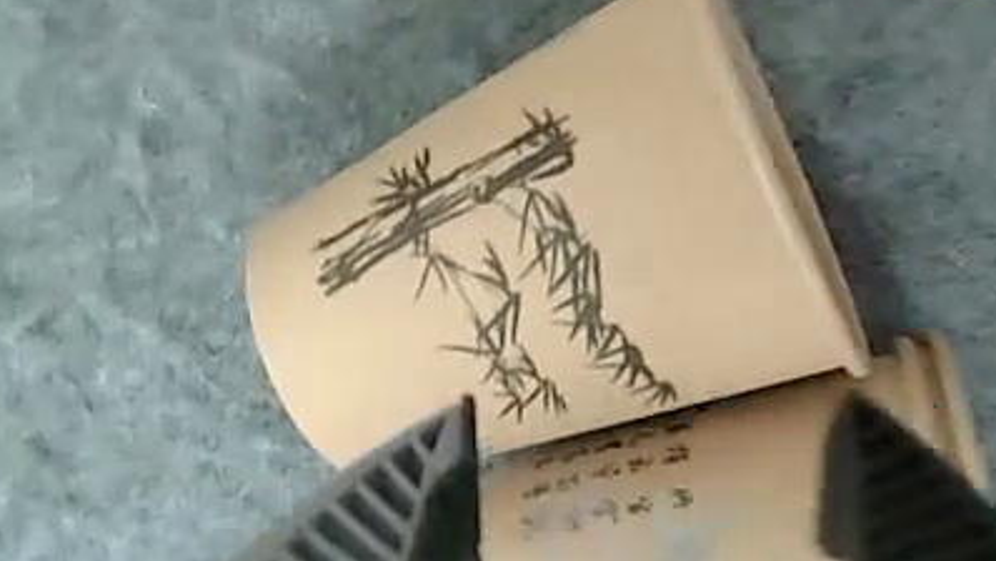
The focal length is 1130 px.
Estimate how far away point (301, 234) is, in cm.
18.8
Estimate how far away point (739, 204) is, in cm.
15.3
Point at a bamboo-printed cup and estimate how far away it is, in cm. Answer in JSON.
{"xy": [586, 249], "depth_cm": 16.3}
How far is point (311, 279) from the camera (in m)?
0.183
